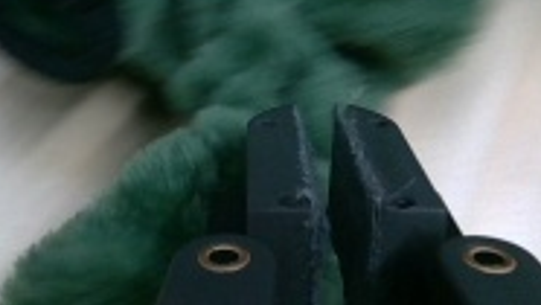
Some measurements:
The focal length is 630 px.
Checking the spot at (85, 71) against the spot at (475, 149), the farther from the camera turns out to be the spot at (475, 149).
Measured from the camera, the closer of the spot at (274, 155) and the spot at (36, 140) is the spot at (274, 155).
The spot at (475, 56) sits 19.1 cm from the camera.
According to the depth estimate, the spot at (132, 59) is 14.8 cm from the camera.
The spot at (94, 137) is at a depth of 15.4 cm.
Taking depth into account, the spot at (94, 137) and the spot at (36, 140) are 1.4 cm apart.
